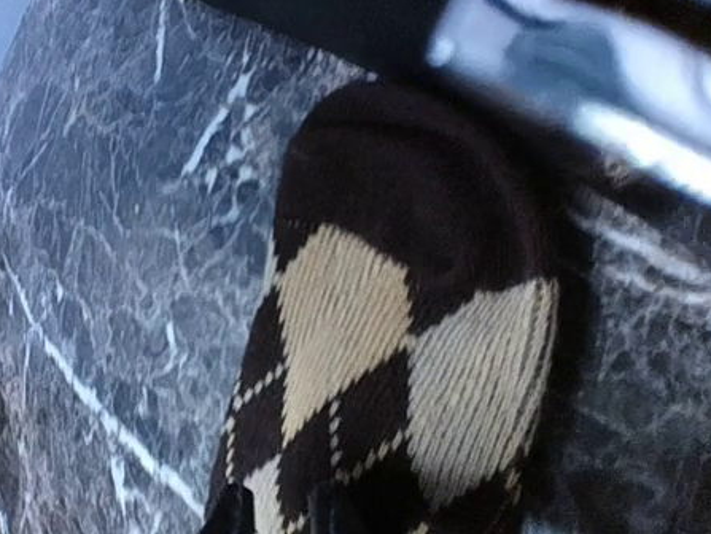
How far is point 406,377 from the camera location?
0.313 ft

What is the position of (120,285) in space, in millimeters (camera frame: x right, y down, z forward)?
(-83, 7, 180)

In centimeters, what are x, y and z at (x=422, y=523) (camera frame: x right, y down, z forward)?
(1.3, 4.5, 8.9)

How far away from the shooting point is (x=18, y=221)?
0.273m

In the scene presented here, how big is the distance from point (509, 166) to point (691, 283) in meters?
0.035

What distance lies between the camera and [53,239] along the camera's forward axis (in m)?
0.229

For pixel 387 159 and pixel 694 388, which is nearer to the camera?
pixel 694 388

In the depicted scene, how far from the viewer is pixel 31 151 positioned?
286 mm

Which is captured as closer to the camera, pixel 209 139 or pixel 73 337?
pixel 209 139

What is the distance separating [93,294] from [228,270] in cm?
8.2

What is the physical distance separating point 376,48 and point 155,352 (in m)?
0.111

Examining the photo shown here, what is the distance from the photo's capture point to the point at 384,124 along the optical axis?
0.101 metres

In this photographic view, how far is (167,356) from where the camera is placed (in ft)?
0.506

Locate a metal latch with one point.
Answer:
(614,86)

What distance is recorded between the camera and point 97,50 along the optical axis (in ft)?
0.810

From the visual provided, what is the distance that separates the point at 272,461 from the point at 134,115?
15.4cm

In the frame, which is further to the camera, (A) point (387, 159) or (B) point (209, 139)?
(B) point (209, 139)

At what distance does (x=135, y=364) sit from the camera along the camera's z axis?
0.540 ft
